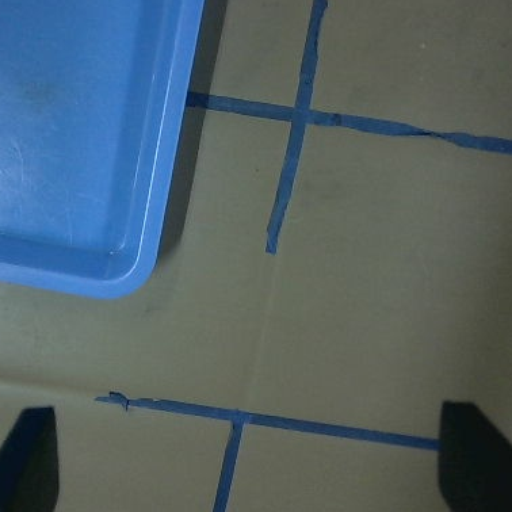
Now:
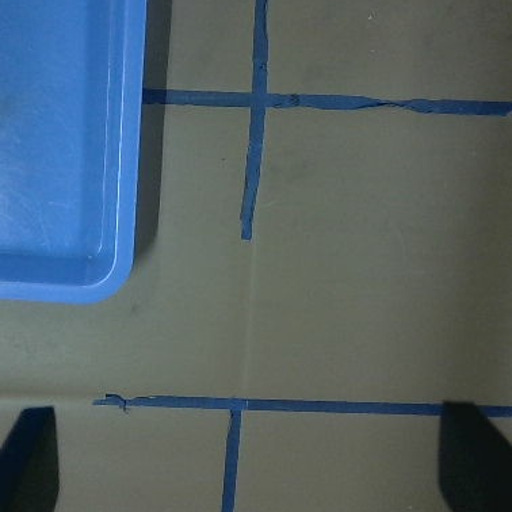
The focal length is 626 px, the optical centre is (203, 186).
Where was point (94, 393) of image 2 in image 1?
[98, 389]
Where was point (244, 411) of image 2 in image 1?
[246, 424]
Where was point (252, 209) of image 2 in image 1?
[280, 223]
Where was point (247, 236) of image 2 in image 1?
[271, 249]
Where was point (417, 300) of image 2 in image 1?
[434, 334]
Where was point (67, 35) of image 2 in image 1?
[117, 29]
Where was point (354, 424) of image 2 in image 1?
[354, 451]
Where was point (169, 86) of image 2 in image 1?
[213, 91]
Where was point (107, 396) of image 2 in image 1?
[111, 393]
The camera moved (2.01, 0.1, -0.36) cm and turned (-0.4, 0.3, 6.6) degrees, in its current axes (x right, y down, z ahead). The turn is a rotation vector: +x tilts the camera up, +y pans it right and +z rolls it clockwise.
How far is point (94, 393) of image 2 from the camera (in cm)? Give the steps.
Match in image 1: (98, 389)
Lens distortion: small
Corrected for the turn = (98, 389) rotated by (0.4, -0.3, -6.6) degrees = (119, 395)
Shift in x = 119 − 94 = 25 px
Pixels from centre = 119 − 203 = -84 px
Depth = (focal length × move right − pixels from centre × move ahead) ÷ shift = (626 × 2.01 − (-84) × (-0.36)) ÷ 25 = (1258.26 − 30.24) ÷ 25 = 1228.02 ÷ 25 = 49.1 cm
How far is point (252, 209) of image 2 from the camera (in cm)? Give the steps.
Match in image 1: (280, 223)
Lens distortion: small
Corrected for the turn = (280, 223) rotated by (0.4, -0.3, -6.6) degrees = (280, 210)
Shift in x = 280 − 252 = 28 px
Pixels from centre = 280 − 203 = 77 px
Depth = (focal length × move right − pixels from centre × move ahead) ÷ shift = (626 × 2.01 − 77 × (-0.36)) ÷ 28 = (1258.26 − (-27.72)) ÷ 28 = 1285.98 ÷ 28 = 45.9 cm
